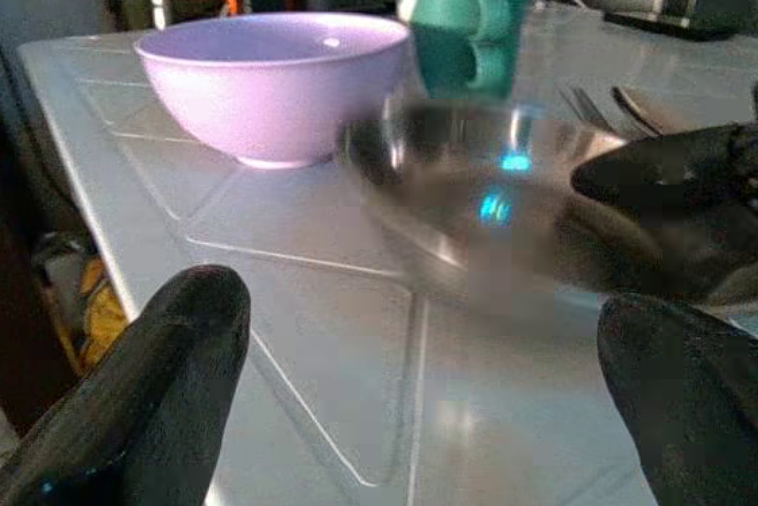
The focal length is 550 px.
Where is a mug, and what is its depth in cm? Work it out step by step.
Pixel: (470, 11)
Edges: (411, 20), (520, 31)
Apparent span = √((520 - 411)² + (31 - 20)²) = 110 px
Actual span ≈ 6.5 cm
Distance from the camera = focal length · actual span / apparent span = 550 · 6.5 / 110 = 32.5 cm
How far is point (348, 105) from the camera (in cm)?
26.9
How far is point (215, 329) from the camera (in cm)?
8.2
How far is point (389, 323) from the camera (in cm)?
18.4
